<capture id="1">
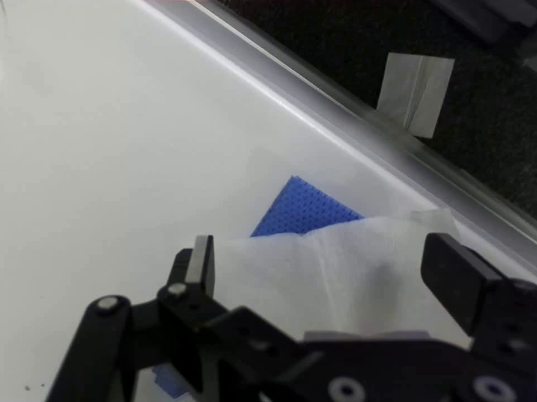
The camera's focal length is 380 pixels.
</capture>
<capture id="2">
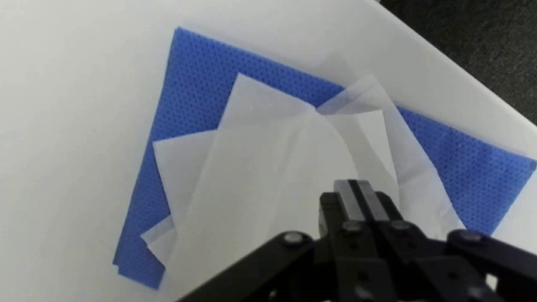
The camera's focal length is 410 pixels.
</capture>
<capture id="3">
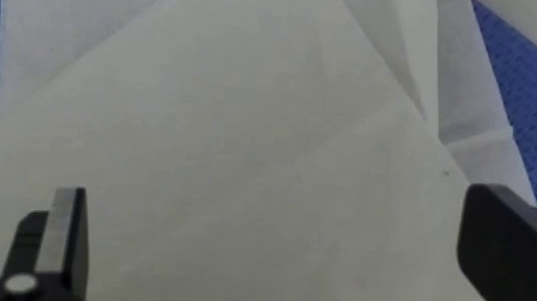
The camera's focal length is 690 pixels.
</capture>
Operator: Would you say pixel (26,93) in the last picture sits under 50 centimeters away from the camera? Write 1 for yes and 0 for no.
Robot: 1
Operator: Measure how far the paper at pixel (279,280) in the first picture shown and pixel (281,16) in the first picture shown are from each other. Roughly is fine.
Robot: About 96 centimeters
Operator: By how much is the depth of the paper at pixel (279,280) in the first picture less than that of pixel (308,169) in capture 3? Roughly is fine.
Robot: 4 centimeters
